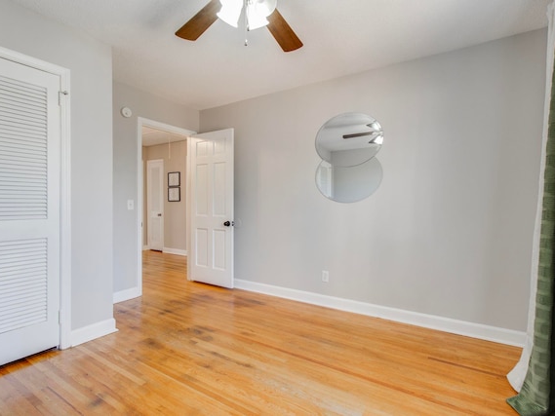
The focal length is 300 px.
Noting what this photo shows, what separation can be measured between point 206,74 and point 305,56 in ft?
3.68

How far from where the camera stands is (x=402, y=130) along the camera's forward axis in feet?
9.70

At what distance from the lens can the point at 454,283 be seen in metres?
2.73

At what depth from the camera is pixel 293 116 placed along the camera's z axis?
3618 mm

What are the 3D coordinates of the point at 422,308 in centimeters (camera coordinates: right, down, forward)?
(140, 97, 287)

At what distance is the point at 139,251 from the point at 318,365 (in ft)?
8.51

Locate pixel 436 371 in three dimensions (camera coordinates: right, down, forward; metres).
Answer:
(1.12, 1.15, 2.09)

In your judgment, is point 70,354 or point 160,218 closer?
point 70,354

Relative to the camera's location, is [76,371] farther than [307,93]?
No

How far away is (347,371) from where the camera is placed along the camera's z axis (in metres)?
2.08

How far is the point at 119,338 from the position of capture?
253cm

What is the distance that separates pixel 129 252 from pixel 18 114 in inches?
75.4

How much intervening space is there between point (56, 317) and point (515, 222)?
12.5 feet

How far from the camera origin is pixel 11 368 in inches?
80.8

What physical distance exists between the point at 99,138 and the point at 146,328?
177cm

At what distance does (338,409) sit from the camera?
1.69 meters

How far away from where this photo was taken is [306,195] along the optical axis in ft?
11.6

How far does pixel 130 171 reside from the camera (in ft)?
11.8

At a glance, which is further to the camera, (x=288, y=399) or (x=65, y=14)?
(x=65, y=14)

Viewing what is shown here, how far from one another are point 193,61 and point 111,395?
2.85 meters

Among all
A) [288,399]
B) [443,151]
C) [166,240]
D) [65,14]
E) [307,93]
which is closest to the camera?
[288,399]

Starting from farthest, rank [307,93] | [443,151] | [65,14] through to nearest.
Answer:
[307,93], [443,151], [65,14]

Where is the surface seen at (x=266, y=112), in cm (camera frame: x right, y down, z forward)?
(-14, -124, 383)
